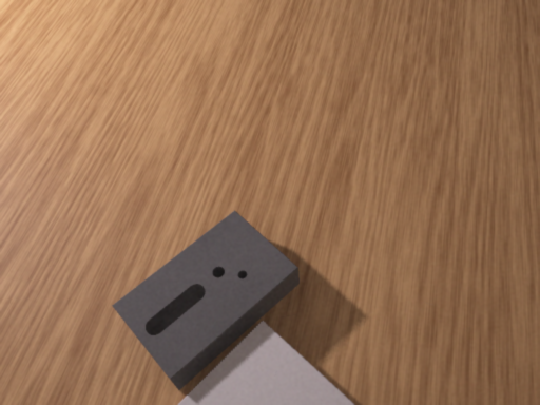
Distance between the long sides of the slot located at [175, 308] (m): 0.01
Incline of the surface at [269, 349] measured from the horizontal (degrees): 0
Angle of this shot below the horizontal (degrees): 54
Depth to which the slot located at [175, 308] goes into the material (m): 0.01
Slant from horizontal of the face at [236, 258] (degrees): 0
